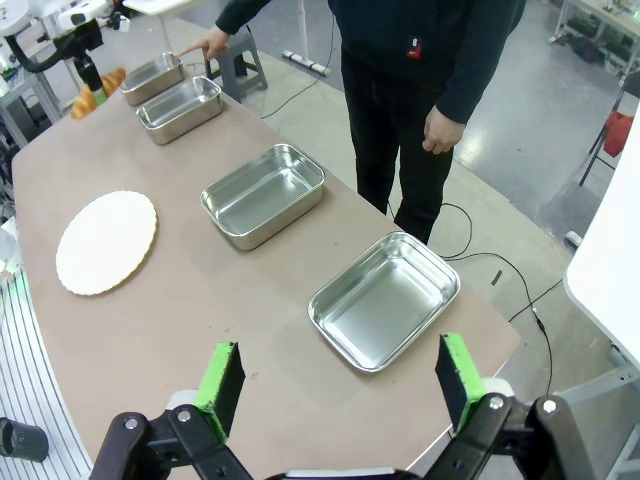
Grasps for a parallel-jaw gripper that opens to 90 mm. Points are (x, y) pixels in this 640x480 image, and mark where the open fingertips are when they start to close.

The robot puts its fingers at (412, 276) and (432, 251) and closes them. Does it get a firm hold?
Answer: Yes

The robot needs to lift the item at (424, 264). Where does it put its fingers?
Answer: [[416, 320], [434, 335]]

